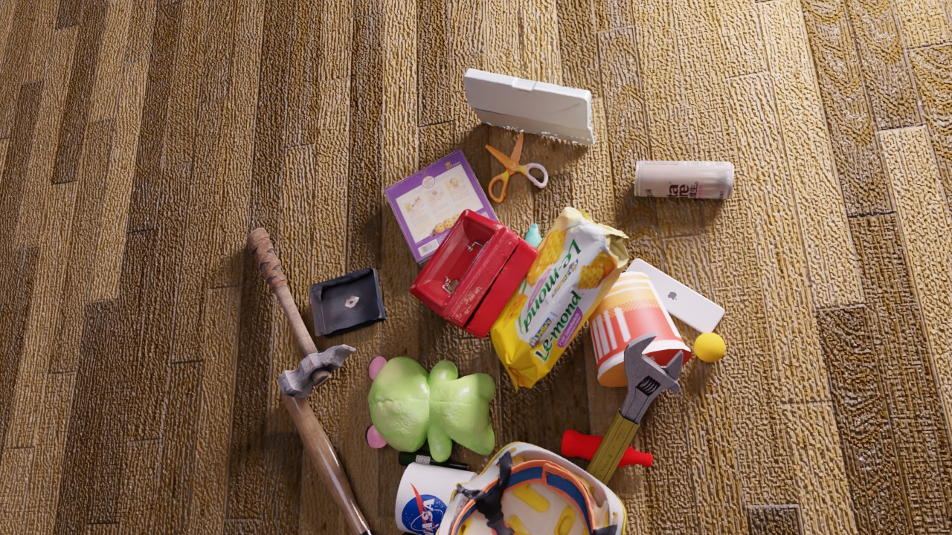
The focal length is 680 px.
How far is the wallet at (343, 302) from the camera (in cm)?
108.2
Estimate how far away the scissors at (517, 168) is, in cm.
108.9
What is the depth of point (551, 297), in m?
0.89
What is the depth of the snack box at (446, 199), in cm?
108.3
